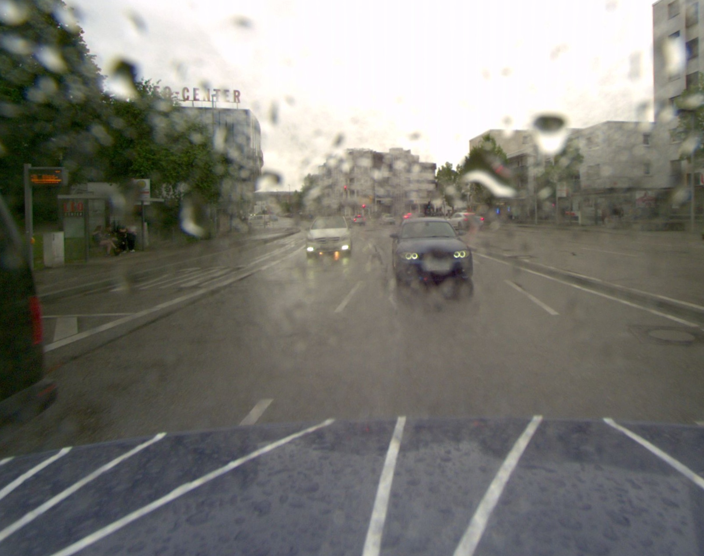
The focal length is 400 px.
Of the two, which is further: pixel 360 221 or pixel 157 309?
pixel 360 221

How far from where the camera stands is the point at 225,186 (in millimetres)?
26120

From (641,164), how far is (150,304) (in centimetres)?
3956

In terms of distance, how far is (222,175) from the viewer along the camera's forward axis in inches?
998

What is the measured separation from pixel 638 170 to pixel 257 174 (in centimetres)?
3661

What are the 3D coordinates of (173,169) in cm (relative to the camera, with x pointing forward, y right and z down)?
(2344, -986, -624)

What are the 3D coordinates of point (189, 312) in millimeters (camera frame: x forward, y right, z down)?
(8113, -2936, 573)

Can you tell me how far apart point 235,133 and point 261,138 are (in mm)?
6635

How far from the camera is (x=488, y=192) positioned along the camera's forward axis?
1794 inches

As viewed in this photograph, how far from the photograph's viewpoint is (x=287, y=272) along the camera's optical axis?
1272cm

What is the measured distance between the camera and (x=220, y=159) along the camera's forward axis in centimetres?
2532

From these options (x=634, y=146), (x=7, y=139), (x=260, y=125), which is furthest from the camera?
(x=260, y=125)

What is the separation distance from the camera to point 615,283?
7.92 meters

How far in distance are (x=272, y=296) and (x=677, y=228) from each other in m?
24.7

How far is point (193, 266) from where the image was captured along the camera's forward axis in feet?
51.1

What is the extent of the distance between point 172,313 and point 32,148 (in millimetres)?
23420

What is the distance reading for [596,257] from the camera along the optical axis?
39.2 ft

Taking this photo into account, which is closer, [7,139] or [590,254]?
[590,254]

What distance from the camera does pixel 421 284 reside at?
8467mm

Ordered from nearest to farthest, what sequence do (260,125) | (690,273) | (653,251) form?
(690,273), (653,251), (260,125)

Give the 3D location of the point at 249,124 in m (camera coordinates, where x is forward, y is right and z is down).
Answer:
(38.41, -9.68, -14.83)

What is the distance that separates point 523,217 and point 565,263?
41.3 m

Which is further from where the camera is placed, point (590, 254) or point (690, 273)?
point (590, 254)
